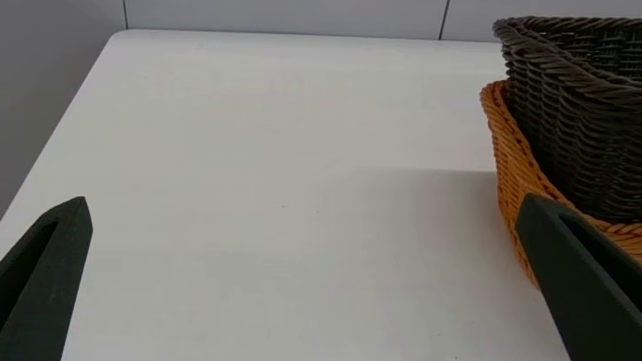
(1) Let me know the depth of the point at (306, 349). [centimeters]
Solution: About 34.5 cm
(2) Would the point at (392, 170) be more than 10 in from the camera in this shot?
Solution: Yes
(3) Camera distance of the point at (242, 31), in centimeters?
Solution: About 73.4 cm
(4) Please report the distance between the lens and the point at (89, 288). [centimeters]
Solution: About 36.6 cm
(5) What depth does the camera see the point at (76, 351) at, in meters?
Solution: About 0.324 m
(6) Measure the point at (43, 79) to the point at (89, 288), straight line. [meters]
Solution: About 0.468 m
